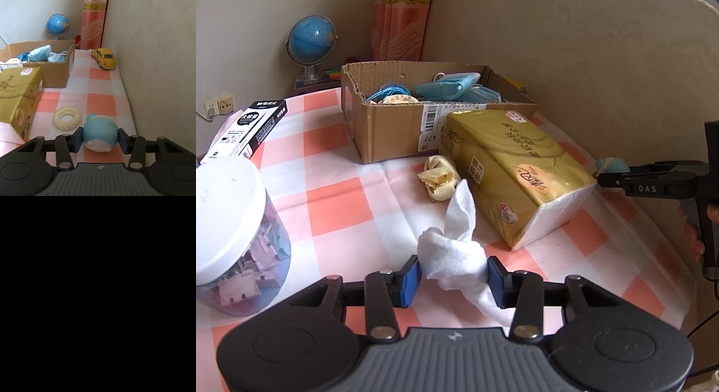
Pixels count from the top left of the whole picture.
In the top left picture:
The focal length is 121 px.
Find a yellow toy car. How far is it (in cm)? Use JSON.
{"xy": [105, 58], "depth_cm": 32.1}
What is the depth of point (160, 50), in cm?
14.2
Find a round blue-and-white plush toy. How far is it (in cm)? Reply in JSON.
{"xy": [100, 132], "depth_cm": 12.1}
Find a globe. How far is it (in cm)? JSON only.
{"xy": [57, 24], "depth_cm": 80.0}
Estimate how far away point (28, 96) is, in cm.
16.2
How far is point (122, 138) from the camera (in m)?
0.114
